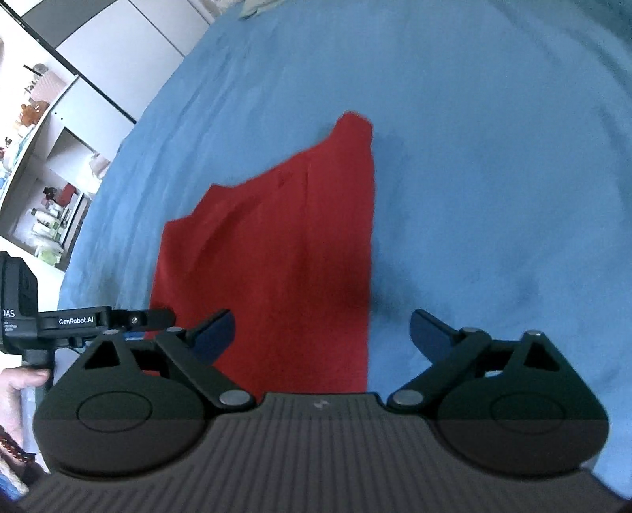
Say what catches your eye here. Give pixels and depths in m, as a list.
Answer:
- bedspread (493, 177): 0.177 m

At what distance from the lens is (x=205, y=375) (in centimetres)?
6.6

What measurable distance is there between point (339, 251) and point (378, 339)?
0.226 ft

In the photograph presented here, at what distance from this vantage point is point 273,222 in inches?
9.79

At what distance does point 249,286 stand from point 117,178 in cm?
57.7

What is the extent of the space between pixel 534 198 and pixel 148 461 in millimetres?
224

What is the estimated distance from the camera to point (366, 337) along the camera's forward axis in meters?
0.17

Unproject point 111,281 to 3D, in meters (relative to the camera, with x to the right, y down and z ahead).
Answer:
(-0.328, 0.053, 0.374)

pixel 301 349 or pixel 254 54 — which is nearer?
pixel 301 349

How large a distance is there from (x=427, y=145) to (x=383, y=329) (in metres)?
0.15

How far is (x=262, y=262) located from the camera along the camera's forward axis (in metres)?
0.24

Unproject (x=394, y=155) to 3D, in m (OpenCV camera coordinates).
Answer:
(0.061, -0.077, 0.228)

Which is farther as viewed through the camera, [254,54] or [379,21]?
[254,54]

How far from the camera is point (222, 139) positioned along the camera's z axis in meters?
0.38

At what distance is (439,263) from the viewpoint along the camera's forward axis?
0.17m

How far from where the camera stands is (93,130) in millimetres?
748
